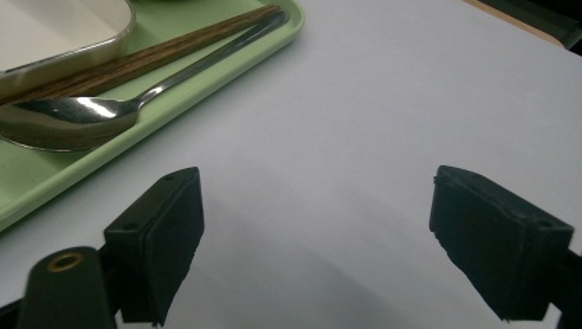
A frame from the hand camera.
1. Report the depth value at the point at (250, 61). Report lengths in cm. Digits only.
17.5
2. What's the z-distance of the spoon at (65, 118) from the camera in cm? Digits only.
11.4
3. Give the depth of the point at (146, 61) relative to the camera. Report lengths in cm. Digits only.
15.8
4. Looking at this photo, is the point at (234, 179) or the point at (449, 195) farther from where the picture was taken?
point at (234, 179)
